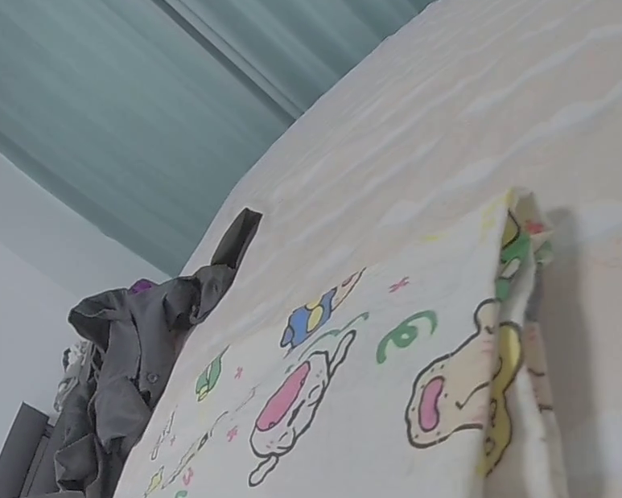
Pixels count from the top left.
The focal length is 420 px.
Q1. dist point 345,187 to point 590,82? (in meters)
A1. Around 0.236 m

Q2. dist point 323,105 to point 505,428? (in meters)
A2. Around 1.082 m

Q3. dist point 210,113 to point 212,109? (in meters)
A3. Around 0.022 m

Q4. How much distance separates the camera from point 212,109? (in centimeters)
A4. Around 185.6 cm

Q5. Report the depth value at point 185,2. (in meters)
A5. Around 1.564 m

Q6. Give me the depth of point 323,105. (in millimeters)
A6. Around 1080 mm

